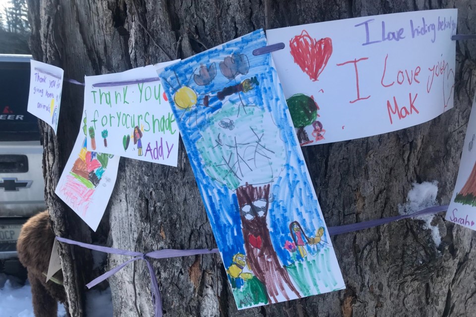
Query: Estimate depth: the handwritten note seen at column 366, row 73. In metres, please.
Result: Its depth is about 0.680 m.
